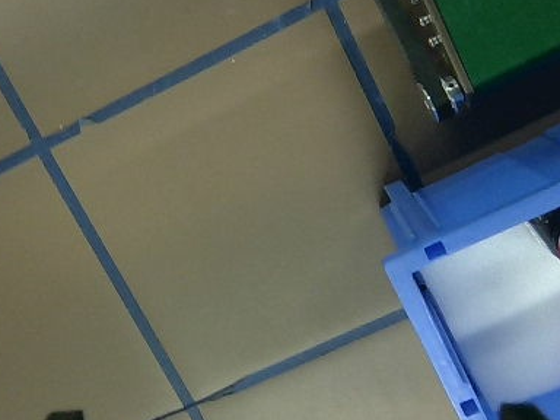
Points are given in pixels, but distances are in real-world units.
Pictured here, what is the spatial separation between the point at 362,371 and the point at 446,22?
11.03 inches

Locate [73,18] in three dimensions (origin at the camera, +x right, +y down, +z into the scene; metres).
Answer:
(-0.150, -0.139, 0.479)

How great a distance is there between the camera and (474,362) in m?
0.51

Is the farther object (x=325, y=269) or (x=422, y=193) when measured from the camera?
(x=325, y=269)

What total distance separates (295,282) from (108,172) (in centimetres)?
16.6

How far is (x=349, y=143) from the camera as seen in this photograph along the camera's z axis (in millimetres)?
500

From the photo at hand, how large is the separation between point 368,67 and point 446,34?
0.09m

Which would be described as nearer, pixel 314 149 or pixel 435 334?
pixel 435 334

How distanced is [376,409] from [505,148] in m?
0.23

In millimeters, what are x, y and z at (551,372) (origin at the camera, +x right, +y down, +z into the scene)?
(199, 119, 516)

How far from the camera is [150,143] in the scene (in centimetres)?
50.3

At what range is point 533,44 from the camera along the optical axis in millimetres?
412

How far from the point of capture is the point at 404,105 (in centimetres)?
49.2

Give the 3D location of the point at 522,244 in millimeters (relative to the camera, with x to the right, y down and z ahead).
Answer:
(170, 24, 490)

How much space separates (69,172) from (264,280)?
0.564 feet

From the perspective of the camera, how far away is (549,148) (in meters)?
0.46

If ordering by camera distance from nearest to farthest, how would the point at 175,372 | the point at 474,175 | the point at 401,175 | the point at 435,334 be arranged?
1. the point at 435,334
2. the point at 474,175
3. the point at 401,175
4. the point at 175,372

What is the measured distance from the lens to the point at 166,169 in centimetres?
50.9

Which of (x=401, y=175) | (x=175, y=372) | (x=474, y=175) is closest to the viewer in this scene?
(x=474, y=175)

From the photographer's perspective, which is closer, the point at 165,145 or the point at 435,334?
the point at 435,334

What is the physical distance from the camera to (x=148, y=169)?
1.670 ft

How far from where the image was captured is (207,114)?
49.7 cm

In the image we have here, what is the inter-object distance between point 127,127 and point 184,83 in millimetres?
55
